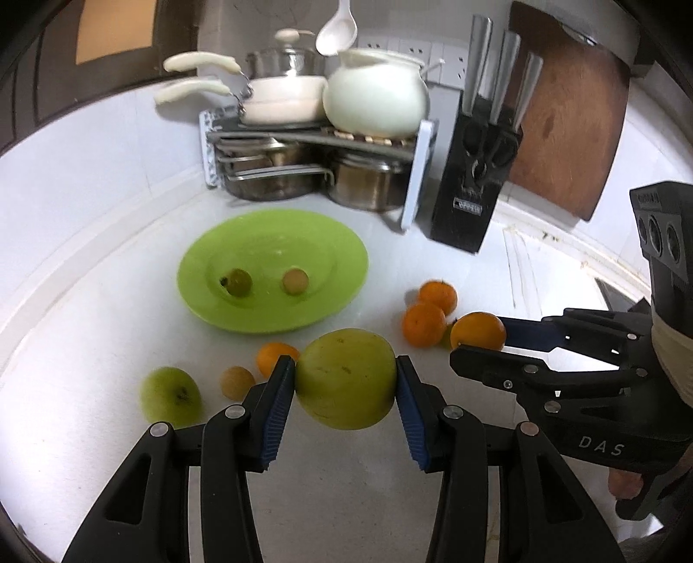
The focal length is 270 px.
- deeper object, the pot rack at 294,136 vs the small tan fruit at 236,383: pot rack
- deeper object, the green plate at 341,242 vs the large green apple at 345,379: green plate
- deeper object, the spot at pixel 417,225 vs the black knife block at 474,182: spot at pixel 417,225
- deeper object, the spot at pixel 230,234 vs the spot at pixel 222,124: spot at pixel 222,124
- deeper object, the spot at pixel 555,288 vs the spot at pixel 261,458: spot at pixel 555,288
- measured depth of the spot at pixel 249,201 (cm): 43.7
